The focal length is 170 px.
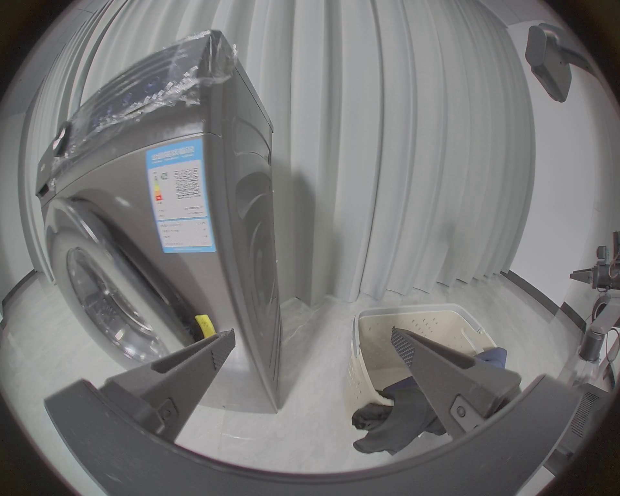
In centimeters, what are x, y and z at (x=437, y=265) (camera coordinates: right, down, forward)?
(79.7, 11.0, 89.0)

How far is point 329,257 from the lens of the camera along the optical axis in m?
0.860

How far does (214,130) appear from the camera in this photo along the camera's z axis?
0.395 feet

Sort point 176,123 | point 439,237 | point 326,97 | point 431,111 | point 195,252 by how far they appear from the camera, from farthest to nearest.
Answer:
point 439,237, point 431,111, point 326,97, point 195,252, point 176,123

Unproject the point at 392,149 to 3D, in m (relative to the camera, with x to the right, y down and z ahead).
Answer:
(0.371, -0.444, 0.643)

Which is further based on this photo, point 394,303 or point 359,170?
point 394,303

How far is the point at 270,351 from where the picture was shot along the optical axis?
373 millimetres

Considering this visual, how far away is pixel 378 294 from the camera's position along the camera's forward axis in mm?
919

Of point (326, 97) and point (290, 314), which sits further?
point (290, 314)

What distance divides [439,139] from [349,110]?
458 mm

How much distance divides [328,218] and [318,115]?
433mm

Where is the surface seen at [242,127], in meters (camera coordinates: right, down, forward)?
(-0.089, -0.162, 0.186)

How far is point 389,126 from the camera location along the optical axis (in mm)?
608

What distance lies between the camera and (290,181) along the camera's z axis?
0.698 metres

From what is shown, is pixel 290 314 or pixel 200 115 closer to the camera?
pixel 200 115

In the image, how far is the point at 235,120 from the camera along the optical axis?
0.520 feet

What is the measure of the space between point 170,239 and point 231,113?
0.496 feet

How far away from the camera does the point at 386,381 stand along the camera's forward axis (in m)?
0.492

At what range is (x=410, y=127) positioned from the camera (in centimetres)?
55.7

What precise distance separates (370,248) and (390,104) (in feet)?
2.341

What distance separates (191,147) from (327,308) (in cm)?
91.2

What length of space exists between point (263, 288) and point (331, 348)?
50.7cm

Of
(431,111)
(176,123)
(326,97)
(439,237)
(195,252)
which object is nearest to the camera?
(176,123)
